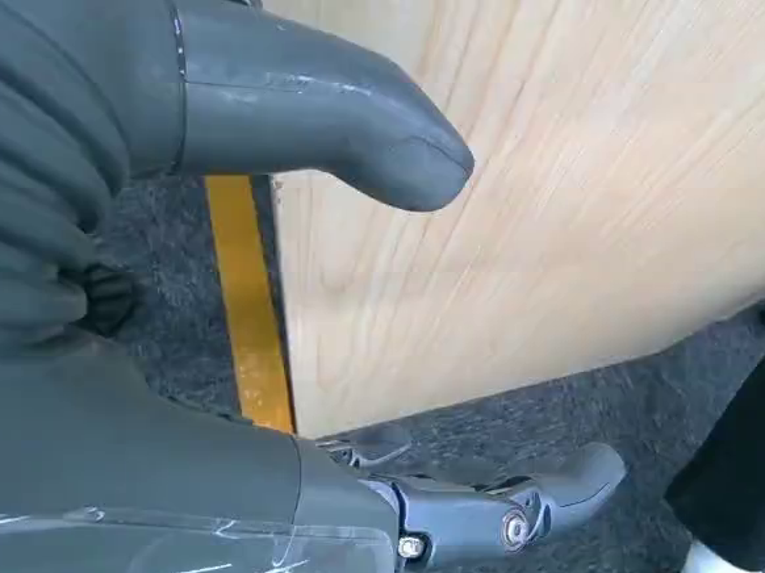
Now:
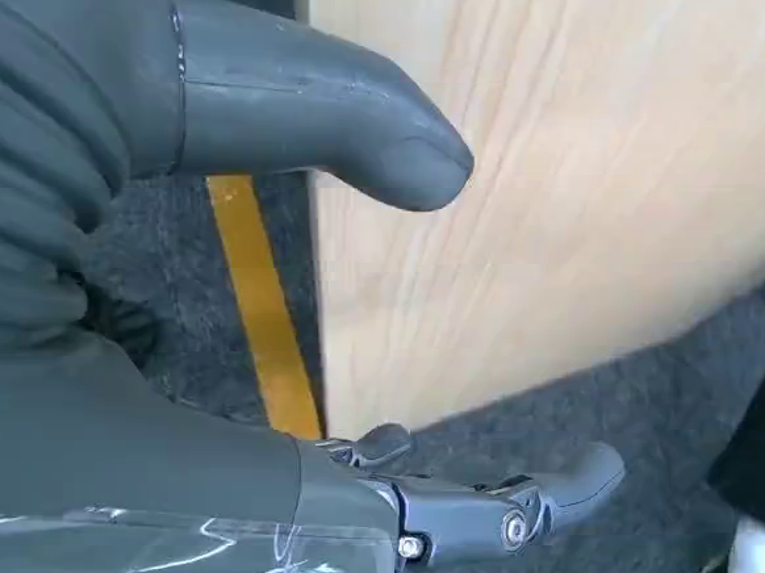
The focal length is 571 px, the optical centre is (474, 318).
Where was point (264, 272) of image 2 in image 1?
[250, 249]
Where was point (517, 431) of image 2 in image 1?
[486, 432]
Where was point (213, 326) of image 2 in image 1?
[193, 299]
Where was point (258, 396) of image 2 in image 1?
[232, 374]
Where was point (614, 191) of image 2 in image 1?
[590, 215]
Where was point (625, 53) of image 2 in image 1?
[601, 88]
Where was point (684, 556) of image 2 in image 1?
[637, 569]
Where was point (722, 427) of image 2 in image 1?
[689, 446]
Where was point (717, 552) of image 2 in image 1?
[670, 567]
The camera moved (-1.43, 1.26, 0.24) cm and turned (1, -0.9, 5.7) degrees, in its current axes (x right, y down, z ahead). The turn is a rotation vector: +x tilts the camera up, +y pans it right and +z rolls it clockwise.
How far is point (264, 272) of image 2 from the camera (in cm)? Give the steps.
In image 1: (250, 249)
Lens distortion: small
Corrected for the turn = (250, 249) rotated by (-1, 0.9, -5.7) degrees = (255, 281)
Shift in x = 255 - 264 = -9 px, too small to triangulate
Estimated depth ≈ 77.0 cm
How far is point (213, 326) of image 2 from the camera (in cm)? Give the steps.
In image 1: (193, 299)
Lens distortion: small
Corrected for the turn = (193, 299) rotated by (-1, 0.9, -5.7) degrees = (204, 336)
Shift in y = 336 - 326 = 10 px
Pixels from centre = 336 - 318 = 18 px
Depth = (focal length * move down - pixels from centre * move ahead) / shift = (571 * 1.26 - 18 * 0.24) / 10 = (719.46 - 4.32) / 10 = 715.14 / 10 = 71.5 cm
